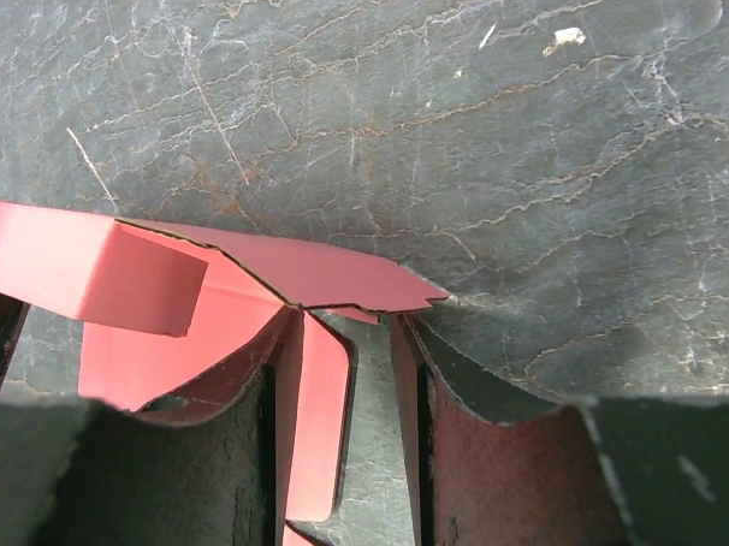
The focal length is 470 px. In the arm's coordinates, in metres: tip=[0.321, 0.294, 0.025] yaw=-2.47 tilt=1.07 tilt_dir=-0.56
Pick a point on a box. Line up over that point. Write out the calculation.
Box: at (126, 276)
Going straight down, the gripper lands at: (364, 314)
Gap right in the image ≈ -0.018 m
Gap up in the image ≈ 0.010 m
Image right, in the arm's axes = (cos(yaw), sin(yaw)) = (cos(-2.47), sin(-2.47)) = (-0.783, -0.622)
Image up, in the arm's axes = (-sin(yaw), cos(yaw)) = (0.622, -0.783)
Move = gap right × image right + gap up × image up = -0.018 × (-0.783, -0.622) + 0.010 × (0.622, -0.783) = (0.020, 0.003) m
Target = tip + move = (0.321, 0.294) + (0.020, 0.003) = (0.341, 0.297) m
Length of the move = √(0.020² + 0.003²) = 0.02022 m
Lined up to begin with (within 0.02 m)? 0.02022 ≥ 0.02, so no
